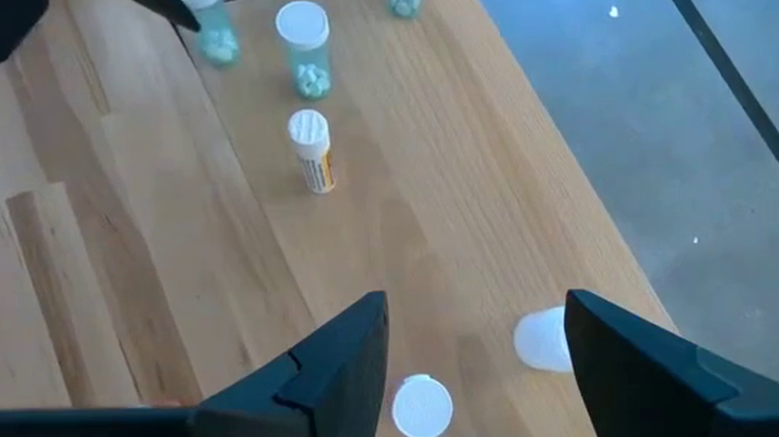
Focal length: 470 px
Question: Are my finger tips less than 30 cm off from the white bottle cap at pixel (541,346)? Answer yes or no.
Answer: yes

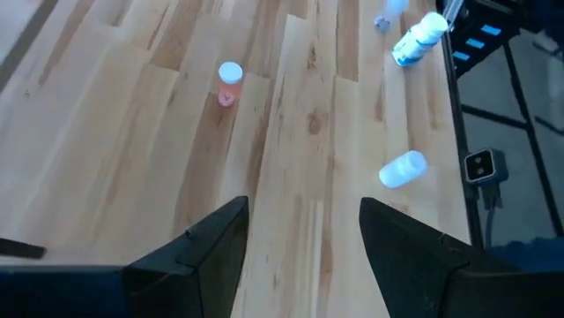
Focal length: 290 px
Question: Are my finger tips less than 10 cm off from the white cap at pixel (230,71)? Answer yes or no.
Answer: no

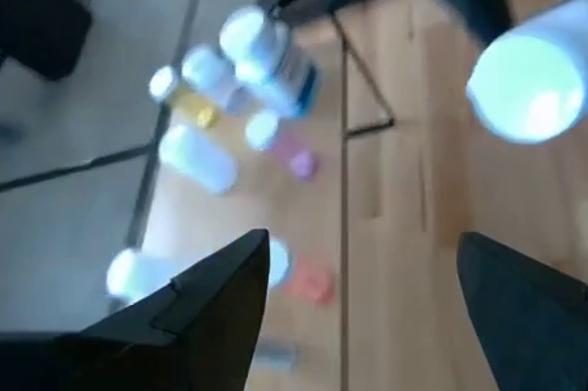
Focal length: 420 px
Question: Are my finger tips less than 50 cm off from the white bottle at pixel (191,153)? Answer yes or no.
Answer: yes

